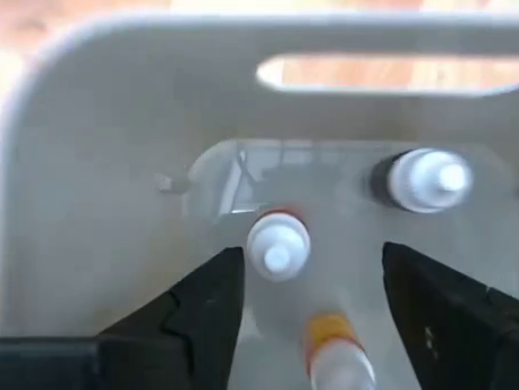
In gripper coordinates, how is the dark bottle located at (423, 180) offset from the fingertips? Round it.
4 cm to the right, 2 cm up and 1 cm forward to reach the dark bottle located at (423, 180).
